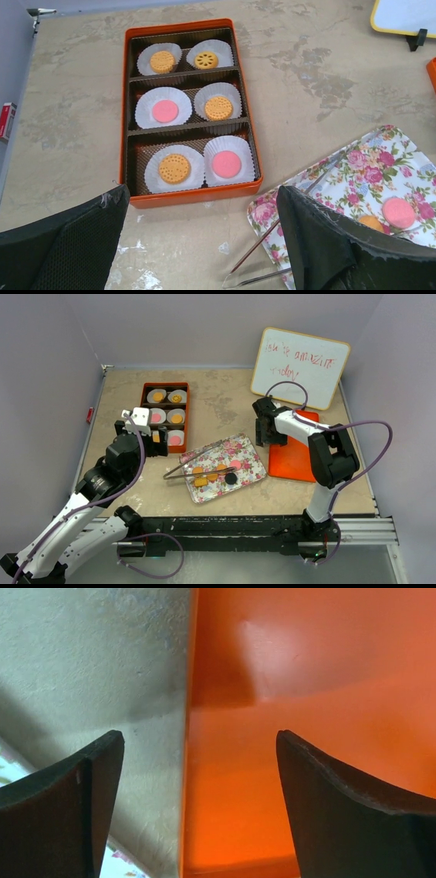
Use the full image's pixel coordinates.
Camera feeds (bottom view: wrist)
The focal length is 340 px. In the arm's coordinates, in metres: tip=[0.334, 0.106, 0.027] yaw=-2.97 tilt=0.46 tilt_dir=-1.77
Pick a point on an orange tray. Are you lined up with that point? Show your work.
Orange tray: at (271, 655)
Spot straight below the gripper: (193, 716)
Error right in the picture ≈ 0.038 m
Error up in the picture ≈ 0.029 m
Picture right, in the arm's axes = (cos(yaw), sin(yaw)) = (cos(-2.97), sin(-2.97)) = (-0.985, -0.171)
Picture up, in the arm's axes = (-sin(yaw), cos(yaw)) = (0.171, -0.985)
Move = error right × picture right + error up × picture up = 0.038 × (-0.985, -0.171) + 0.029 × (0.171, -0.985) = (-0.032, -0.035) m
Target = tip + move = (0.334, 0.106) + (-0.032, -0.035) = (0.302, 0.071) m
Length of the move = √((-0.032)² + (-0.035)²) = 0.047 m
Lined up (within 0.02 m)? 0.047 ≥ 0.02, so no
